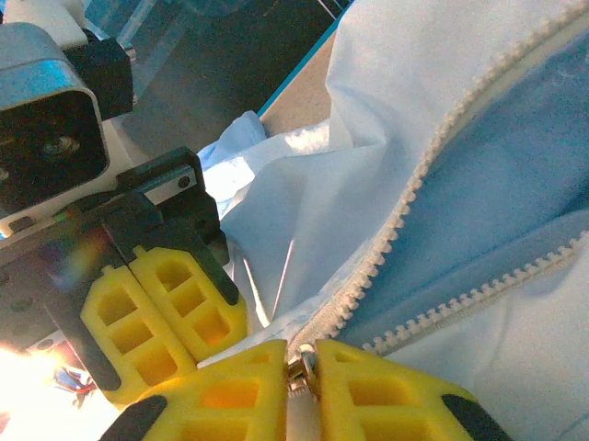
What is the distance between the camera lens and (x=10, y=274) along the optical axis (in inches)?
4.66

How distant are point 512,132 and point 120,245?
13.9 cm

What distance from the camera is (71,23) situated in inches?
3.66

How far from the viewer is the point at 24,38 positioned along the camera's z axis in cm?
8.6

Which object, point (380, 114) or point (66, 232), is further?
point (380, 114)

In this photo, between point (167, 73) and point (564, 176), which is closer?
point (564, 176)

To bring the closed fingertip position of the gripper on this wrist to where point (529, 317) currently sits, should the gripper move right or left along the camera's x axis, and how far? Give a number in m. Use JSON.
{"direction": "right", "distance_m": 0.066}

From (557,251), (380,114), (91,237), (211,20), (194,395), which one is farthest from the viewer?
(211,20)

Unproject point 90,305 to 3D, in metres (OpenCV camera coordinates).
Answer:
(-0.066, 0.026, 0.115)

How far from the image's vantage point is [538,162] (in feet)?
0.386

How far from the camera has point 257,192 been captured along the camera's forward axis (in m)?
0.225

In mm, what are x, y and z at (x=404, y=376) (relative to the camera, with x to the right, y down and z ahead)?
(21, 30, 70)

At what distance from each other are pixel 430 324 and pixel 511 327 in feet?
0.078

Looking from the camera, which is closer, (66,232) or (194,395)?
(194,395)

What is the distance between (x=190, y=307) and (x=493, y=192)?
11.3 centimetres

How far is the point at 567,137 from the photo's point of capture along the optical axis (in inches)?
4.51

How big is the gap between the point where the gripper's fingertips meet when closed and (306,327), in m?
0.009

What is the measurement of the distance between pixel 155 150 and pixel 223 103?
0.163 meters

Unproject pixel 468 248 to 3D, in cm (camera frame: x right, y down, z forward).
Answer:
(6.0, 0.8, 12.4)

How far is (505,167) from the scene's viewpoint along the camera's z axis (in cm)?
12.2

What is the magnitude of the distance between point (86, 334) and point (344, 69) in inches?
8.34

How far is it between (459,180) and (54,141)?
12.6 centimetres

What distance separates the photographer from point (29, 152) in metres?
0.091

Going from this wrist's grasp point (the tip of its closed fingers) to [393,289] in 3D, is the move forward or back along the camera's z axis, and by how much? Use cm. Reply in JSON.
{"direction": "forward", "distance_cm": 3.7}

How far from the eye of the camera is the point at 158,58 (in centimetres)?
60.5

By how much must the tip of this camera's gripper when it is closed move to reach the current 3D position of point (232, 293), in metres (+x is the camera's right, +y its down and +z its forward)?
(-0.024, -0.010, 0.035)

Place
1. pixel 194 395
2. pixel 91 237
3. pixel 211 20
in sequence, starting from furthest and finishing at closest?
pixel 211 20
pixel 91 237
pixel 194 395
